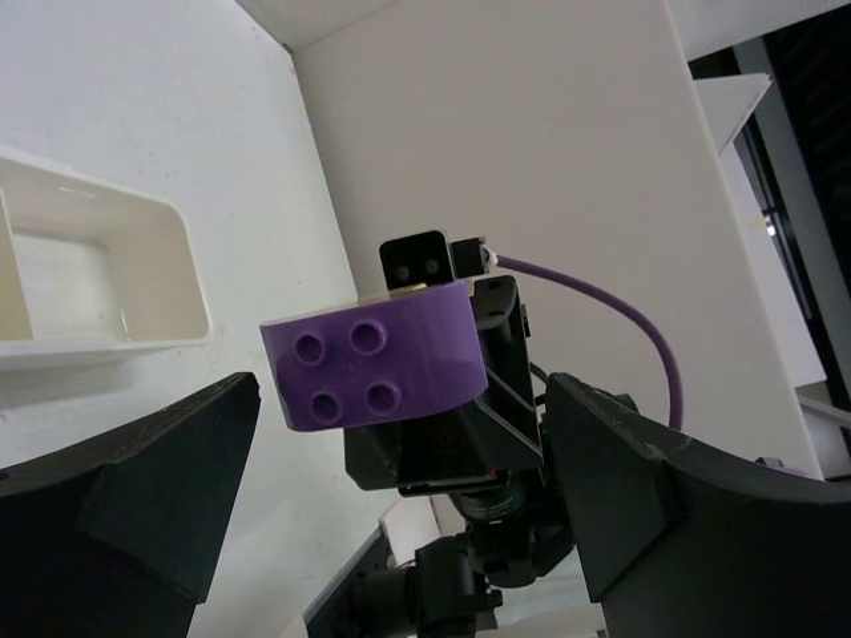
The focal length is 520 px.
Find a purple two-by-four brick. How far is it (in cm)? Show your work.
Position in the image: (396, 358)
Edges: (277, 386), (478, 340)
Apparent size = √((478 - 277)² + (386 - 340)²) = 206 px
Real size ≈ 5.7 cm
Depth = focal length × real size / apparent size = 520 × 5.7 / 206 = 14.4 cm
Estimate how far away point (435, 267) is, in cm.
30.5
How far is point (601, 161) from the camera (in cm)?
73.2
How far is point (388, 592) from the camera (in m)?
0.496
